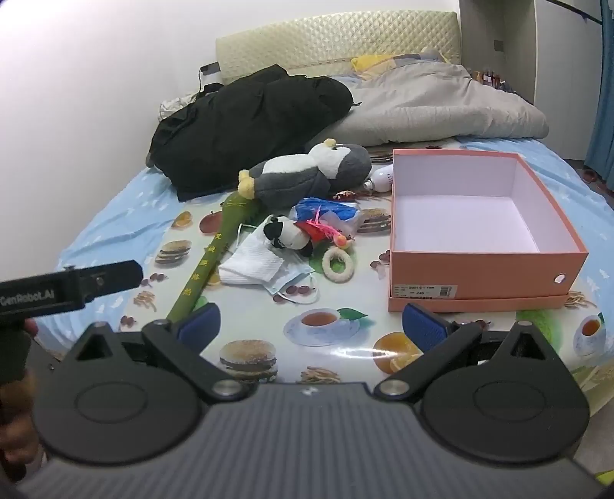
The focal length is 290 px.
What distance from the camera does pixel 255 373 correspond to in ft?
1.232

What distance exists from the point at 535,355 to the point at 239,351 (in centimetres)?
40.9

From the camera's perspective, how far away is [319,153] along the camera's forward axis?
0.660m

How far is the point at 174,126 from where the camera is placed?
0.795 m

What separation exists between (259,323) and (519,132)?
1062 mm

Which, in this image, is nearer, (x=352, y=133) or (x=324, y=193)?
(x=324, y=193)

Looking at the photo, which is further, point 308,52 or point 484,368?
point 308,52

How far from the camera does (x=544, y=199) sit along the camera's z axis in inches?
15.68

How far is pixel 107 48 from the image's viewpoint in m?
1.147

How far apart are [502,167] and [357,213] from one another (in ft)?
1.207

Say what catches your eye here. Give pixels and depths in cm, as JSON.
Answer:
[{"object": "orange box", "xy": [480, 227], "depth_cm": 51.9}, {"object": "food-print mat", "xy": [269, 307], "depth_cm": 46.1}, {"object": "small panda plush", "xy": [286, 234], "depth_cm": 50.5}, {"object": "white folded cloth", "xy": [253, 261], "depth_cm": 50.2}, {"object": "white bottle", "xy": [382, 179], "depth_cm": 65.3}, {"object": "long green stuffed mallet", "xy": [215, 257], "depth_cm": 55.3}]

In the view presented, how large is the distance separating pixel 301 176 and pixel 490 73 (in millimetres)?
2016

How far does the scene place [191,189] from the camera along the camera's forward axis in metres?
0.818

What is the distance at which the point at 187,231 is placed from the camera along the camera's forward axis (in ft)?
2.256

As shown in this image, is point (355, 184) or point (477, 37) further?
point (477, 37)

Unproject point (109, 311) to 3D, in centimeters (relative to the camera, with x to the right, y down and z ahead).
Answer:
(-44.8, 16.1, 50.0)

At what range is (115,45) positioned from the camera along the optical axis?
1210 millimetres

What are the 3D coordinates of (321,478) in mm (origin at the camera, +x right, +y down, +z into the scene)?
(2, 38, 33)
